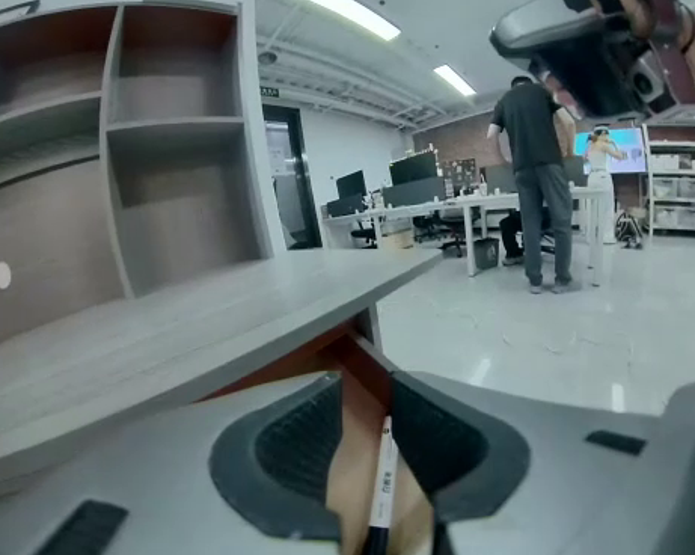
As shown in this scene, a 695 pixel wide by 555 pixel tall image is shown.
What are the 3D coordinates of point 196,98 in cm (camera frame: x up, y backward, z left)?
(40.3, -38.6, 36.0)

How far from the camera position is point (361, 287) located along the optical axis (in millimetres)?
170

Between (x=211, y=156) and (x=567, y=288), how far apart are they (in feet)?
7.23

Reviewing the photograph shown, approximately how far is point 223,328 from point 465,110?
17.796 feet

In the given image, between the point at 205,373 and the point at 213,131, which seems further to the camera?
the point at 213,131

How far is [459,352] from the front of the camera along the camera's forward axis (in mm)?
1138

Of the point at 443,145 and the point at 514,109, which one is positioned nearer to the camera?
the point at 514,109

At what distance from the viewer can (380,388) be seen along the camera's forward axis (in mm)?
226

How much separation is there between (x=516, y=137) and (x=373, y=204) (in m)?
2.04

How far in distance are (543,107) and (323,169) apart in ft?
10.43

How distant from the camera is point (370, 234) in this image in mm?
3751

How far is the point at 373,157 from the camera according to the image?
402.9cm

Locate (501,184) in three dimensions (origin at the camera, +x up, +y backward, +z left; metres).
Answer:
(0.783, -1.592, -1.313)

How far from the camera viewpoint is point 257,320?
0.473 ft

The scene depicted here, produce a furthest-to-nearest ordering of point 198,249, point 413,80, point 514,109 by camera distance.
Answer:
point 413,80
point 514,109
point 198,249

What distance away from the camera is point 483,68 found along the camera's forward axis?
93.48 inches

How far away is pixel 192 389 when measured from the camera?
0.09m
